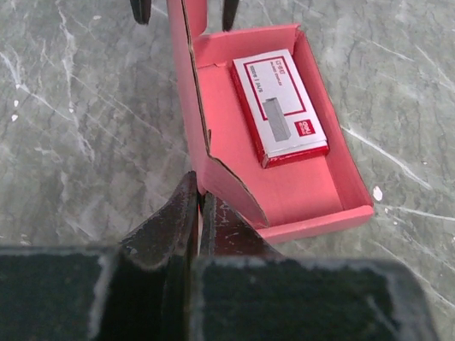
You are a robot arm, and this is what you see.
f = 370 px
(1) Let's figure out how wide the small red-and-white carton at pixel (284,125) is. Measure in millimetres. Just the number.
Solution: 40
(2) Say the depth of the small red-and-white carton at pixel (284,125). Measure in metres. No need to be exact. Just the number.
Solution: 0.21
